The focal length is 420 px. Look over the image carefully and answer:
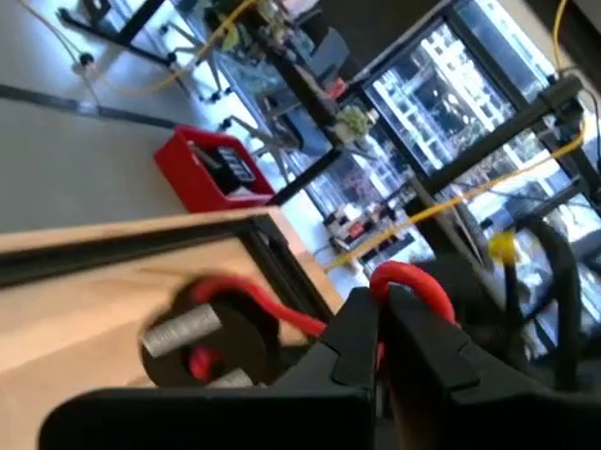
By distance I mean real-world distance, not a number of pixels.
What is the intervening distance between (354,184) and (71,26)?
2097 mm

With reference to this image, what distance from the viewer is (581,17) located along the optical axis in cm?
250.3

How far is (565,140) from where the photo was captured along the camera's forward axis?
918 millimetres

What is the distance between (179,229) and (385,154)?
2997 mm

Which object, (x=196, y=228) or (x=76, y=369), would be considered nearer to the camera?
(x=76, y=369)

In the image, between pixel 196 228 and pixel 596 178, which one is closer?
pixel 196 228

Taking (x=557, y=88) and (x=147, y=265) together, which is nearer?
(x=147, y=265)

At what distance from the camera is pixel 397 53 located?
311.1 centimetres

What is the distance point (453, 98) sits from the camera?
3096 mm

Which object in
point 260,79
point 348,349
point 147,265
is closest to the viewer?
point 348,349

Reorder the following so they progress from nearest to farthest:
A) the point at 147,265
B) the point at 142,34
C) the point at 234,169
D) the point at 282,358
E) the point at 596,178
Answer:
the point at 282,358 → the point at 147,265 → the point at 596,178 → the point at 234,169 → the point at 142,34

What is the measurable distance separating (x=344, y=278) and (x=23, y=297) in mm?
2740

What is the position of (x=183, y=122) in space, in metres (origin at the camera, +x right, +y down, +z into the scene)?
(-0.694, -0.610, 2.550)

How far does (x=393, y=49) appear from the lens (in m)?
3.05

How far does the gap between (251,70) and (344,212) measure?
4.170 ft

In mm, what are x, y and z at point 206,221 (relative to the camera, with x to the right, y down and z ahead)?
(-112, -4, 513)

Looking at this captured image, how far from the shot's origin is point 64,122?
174.1 cm

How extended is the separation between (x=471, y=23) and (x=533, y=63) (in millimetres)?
535

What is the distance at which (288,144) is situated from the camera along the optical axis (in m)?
2.87

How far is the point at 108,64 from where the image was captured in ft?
7.52

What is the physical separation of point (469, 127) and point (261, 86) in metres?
1.57

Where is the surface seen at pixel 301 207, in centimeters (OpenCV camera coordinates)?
(1.5, -13.0, 317.2)

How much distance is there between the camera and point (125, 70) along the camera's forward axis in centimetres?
240.2
